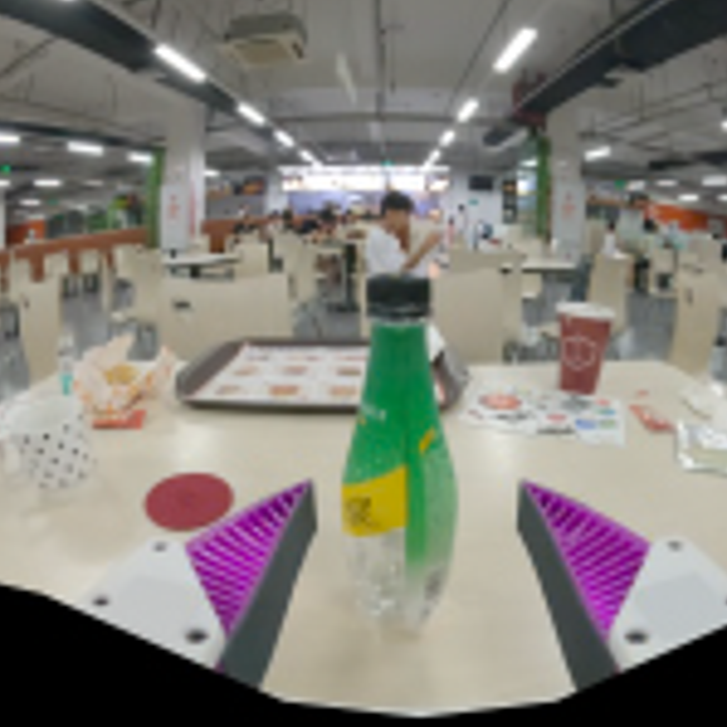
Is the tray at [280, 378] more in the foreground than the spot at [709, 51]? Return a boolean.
True
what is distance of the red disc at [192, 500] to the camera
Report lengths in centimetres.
35.8 cm
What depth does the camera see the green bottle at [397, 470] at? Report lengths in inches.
7.1 in
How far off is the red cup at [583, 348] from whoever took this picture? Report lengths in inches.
21.5 in
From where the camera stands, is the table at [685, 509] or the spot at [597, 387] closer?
The table at [685, 509]
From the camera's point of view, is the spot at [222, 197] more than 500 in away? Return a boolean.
False
